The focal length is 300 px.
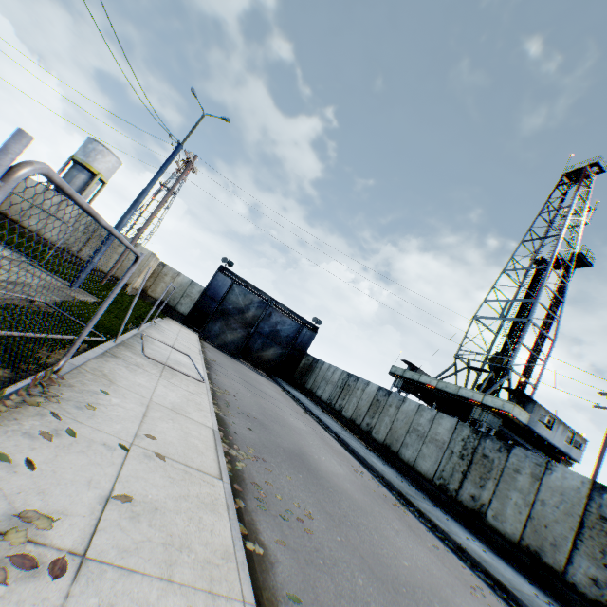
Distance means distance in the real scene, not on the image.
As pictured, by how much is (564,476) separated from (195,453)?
11.6m

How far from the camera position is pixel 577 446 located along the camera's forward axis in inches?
878

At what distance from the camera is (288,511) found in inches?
198

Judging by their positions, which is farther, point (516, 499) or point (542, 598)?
point (516, 499)

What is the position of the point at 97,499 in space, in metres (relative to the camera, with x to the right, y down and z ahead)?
(-1.86, 1.77, 2.74)

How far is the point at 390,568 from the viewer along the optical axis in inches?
202

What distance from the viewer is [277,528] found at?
14.3 feet

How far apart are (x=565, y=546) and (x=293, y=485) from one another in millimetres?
8882

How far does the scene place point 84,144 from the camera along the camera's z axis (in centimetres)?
3541

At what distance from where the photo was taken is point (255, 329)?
2786 centimetres

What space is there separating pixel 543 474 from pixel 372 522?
7.37 meters

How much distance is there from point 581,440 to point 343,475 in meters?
24.9

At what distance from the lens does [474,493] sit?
1152 centimetres

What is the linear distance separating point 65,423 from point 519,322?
38497 millimetres

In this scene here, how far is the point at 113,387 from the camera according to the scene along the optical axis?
17.3ft

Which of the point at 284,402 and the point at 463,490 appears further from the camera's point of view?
the point at 284,402

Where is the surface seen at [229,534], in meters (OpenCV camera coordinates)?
(-0.81, 2.51, 3.29)

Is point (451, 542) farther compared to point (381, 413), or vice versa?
point (381, 413)

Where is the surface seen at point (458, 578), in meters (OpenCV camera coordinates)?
(3.30, 5.84, 6.46)

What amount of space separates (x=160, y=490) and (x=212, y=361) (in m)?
13.5

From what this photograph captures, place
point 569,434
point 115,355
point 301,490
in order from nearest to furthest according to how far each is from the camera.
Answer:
1. point 301,490
2. point 115,355
3. point 569,434

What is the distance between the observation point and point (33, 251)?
14992mm

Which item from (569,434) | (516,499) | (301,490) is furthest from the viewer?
(569,434)
